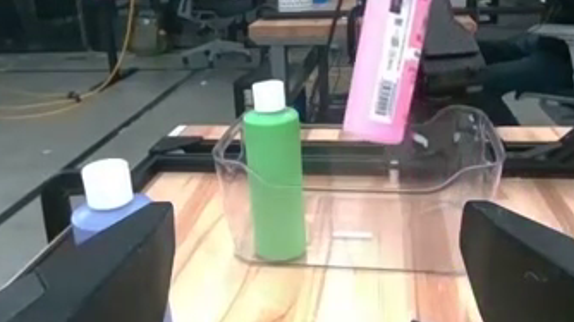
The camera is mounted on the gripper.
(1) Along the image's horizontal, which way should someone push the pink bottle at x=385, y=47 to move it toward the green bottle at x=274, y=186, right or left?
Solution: Left.
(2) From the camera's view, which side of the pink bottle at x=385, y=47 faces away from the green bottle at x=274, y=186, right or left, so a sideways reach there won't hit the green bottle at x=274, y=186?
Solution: Right.
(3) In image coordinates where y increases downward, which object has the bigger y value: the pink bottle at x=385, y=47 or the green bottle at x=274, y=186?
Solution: The green bottle.
